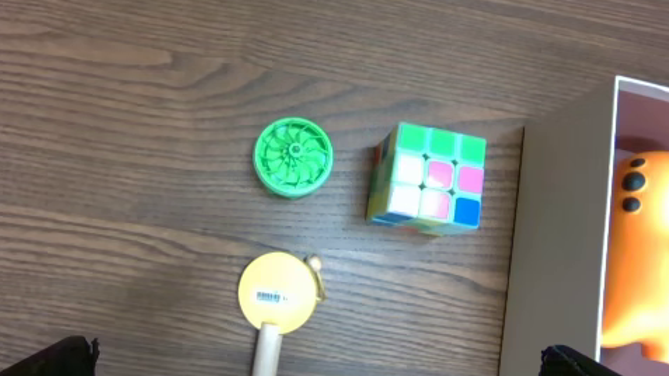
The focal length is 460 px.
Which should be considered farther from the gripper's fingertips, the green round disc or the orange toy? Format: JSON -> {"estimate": "orange toy"}
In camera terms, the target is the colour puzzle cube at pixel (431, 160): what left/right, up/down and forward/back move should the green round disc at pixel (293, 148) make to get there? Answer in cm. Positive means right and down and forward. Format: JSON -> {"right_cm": 8.3, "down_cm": 1.0, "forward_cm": -2.5}
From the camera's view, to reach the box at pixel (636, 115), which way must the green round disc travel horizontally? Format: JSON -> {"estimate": "right"}
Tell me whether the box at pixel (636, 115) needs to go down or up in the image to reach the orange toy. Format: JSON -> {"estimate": "down"}
